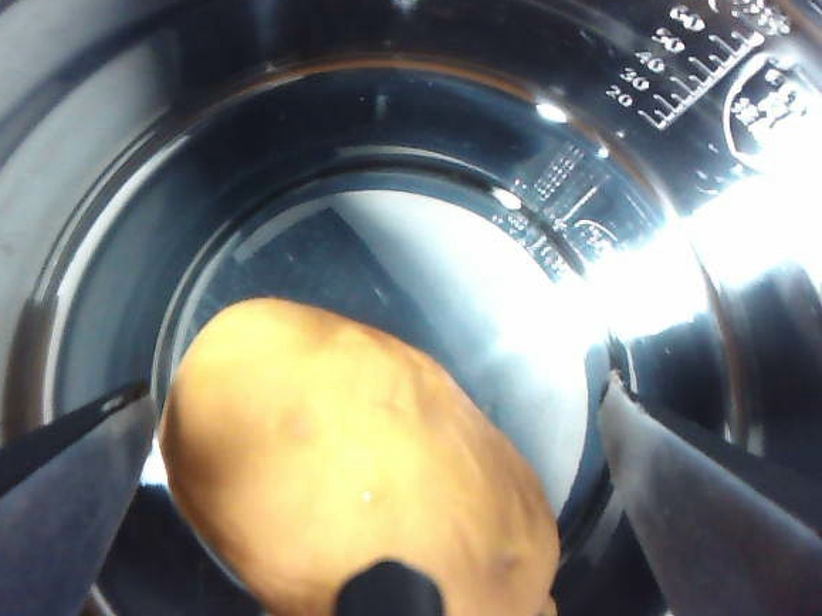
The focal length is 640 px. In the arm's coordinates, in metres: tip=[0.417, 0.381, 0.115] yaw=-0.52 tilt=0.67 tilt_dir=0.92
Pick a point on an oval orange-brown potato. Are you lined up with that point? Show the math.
Oval orange-brown potato: at (328, 453)
Where the gripper would land, going straight down: (378, 396)
Offset right in the image ≈ -0.011 m
Offset up in the image ≈ -0.012 m
Image right, in the arm's axes = (cos(yaw), sin(yaw)) = (cos(-0.52), sin(-0.52)) = (0.868, -0.497)
Image up, in the arm's axes = (-sin(yaw), cos(yaw)) = (0.497, 0.868)
Move = offset right * image right + offset up * image up = -0.011 * (0.868, -0.497) + (-0.012) * (0.497, 0.868) = (-0.016, -0.005) m
New position = tip + move = (0.417, 0.381) + (-0.016, -0.005) = (0.401, 0.376) m
Length of the move = sqrt((-0.016)^2 + (-0.005)^2) = 0.017 m
Lined up (within 0.02 m)? 0.017 < 0.02, so yes
